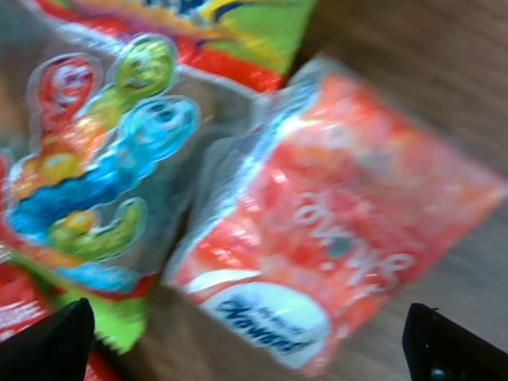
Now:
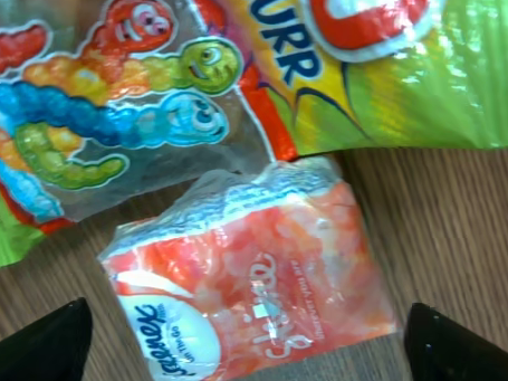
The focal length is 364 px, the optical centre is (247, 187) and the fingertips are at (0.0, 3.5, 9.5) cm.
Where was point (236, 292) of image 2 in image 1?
[297, 247]
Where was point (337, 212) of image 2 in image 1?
[341, 109]
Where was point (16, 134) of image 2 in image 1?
[51, 241]
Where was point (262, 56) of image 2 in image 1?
[169, 21]
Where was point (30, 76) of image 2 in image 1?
[20, 193]
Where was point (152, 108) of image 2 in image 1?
[121, 144]
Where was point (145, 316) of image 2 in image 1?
[231, 312]
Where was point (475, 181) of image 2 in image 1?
out of view
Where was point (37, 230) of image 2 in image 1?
[133, 298]
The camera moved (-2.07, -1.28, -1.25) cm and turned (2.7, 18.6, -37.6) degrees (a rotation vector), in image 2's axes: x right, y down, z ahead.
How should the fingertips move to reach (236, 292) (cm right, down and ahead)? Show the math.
In image 1: (297, 247)
Lens distortion: small
With the camera's turn undone = (297, 247) rotated by (-2.7, -18.6, 37.6) degrees = (131, 246)
Parallax in x = 131 - 236 = -105 px
Pixels from centre = 131 - 247 = -116 px
Depth = (focal length * move right - pixels from centre * move ahead) / parallax = (364 * (-2.07) - (-116) * (-1.25)) / (-105) = (-753.48 - 145) / (-105) = -898.48 / (-105) = 8.6 cm
Right of the camera = (x - centre x) * depth / focal length = (236 - 247) * 8.6 / 364 = -0.3 cm
Down from the camera = (y - centre y) * depth / focal length = (292 - 187) * 8.6 / 364 = 2.5 cm
From the fingertips = (right, down, depth) - fingertips = (-0.3, 2.5, 8.6) - (0.0, 3.5, 9.5) = (-0.3, -1.0, -0.9) cm
Between the fingers? maybe
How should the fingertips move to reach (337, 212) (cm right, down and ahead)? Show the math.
In image 1: (341, 109)
Lens distortion: small
With the camera's turn undone = (341, 109) rotated by (-2.7, -18.6, 37.6) degrees = (250, 162)
Parallax in x = 250 - 337 = -87 px
Pixels from centre = 250 - 247 = 3 px
Depth = (focal length * move right - pixels from centre * move ahead) / parallax = (364 * (-2.07) - 3 * (-1.25)) / (-87) = (-753.48 - (-3.75)) / (-87) = -749.73 / (-87) = 8.6 cm
Right of the camera = (x - centre x) * depth / focal length = (337 - 247) * 8.6 / 364 = 2.1 cm
Down from the camera = (y - centre y) * depth / focal length = (212 - 187) * 8.6 / 364 = 0.6 cm
From the fingertips = (right, down, depth) - fingertips = (2.1, 0.6, 8.6) - (0.0, 3.5, 9.5) = (2.1, -2.9, -0.9) cm
Between the fingers? no
